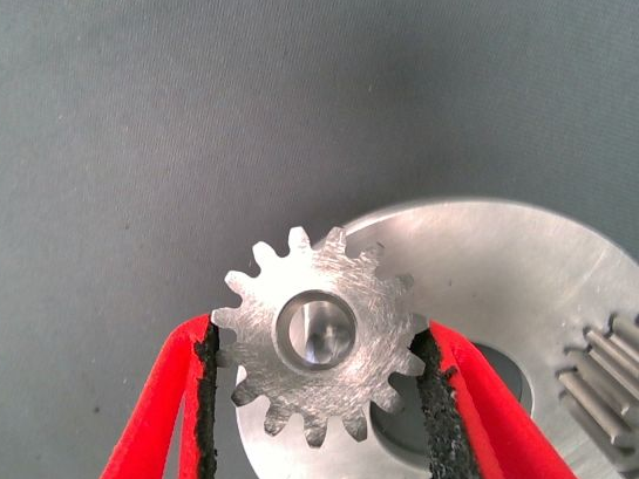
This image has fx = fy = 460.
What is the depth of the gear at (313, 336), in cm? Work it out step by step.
Actual size ≈ 3.6 cm
Edges: (221, 350), (414, 321)
Size in pixels = √((414 − 221)² + (350 − 321)²) = 195 px
Depth = focal length × actual size ÷ size in pixels = 460 × 3.6 ÷ 195 = 8.5 cm
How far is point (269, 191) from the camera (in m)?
0.13
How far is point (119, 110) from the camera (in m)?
0.13
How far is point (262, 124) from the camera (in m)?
0.13
